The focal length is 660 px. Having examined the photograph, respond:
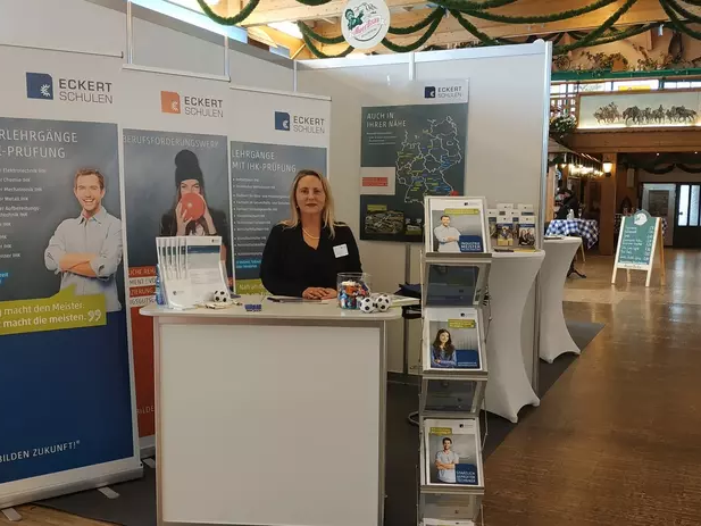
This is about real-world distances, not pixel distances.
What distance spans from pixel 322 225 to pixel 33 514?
5.93ft

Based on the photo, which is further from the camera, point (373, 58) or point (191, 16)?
point (191, 16)

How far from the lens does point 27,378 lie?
288 cm

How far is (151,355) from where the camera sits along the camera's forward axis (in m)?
3.39

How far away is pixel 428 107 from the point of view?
15.5 feet

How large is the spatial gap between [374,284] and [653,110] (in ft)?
39.6

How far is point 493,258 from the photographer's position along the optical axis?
3.77 m

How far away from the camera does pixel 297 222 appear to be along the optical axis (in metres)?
3.30

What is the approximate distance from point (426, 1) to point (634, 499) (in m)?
4.32

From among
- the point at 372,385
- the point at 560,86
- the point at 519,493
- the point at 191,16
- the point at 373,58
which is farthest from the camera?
the point at 560,86

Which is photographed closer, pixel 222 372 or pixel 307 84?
pixel 222 372

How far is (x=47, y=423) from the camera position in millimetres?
2935

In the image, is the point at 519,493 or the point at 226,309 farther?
the point at 519,493

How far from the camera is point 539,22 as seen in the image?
6523mm

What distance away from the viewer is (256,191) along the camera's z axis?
3937mm

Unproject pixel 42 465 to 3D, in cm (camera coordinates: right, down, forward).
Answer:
(-137, 90, 293)

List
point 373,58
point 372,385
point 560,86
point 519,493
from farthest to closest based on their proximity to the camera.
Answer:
point 560,86, point 373,58, point 519,493, point 372,385

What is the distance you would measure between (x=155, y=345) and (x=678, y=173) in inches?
798

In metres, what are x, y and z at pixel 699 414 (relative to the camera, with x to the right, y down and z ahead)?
(2.21, 0.96, 4.19)

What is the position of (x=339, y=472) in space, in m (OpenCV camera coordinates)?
(-0.04, 0.79, 2.51)

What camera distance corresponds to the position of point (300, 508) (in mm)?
2537

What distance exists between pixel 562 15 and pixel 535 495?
4.98 meters

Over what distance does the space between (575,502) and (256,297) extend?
5.50ft
